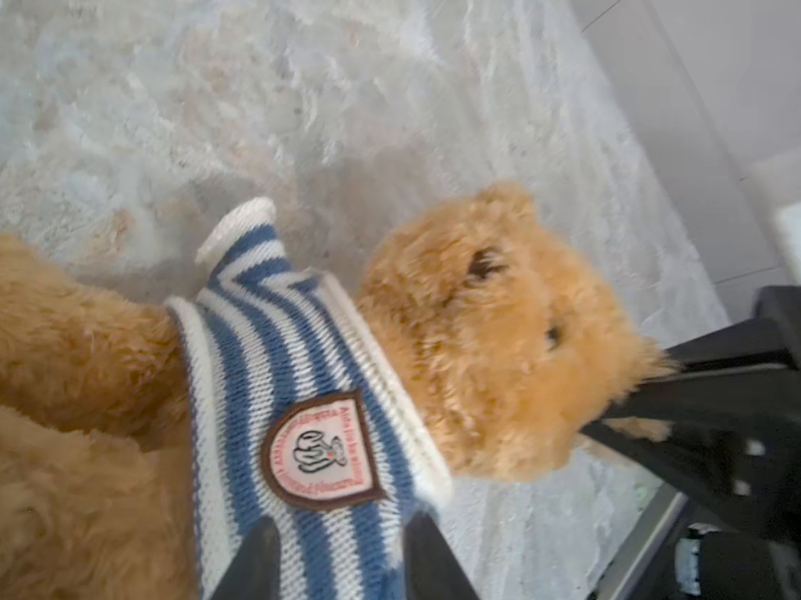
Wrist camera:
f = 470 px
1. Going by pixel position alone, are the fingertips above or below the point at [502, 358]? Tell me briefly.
In the camera image, the fingertips are below the point at [502, 358].
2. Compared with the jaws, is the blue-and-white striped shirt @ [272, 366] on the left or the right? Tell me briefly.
Left, no doubt.
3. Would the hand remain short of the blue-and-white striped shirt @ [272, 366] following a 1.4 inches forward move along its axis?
yes
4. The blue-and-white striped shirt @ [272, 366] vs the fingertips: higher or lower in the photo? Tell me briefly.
In the photo, the blue-and-white striped shirt @ [272, 366] appears higher than the fingertips.
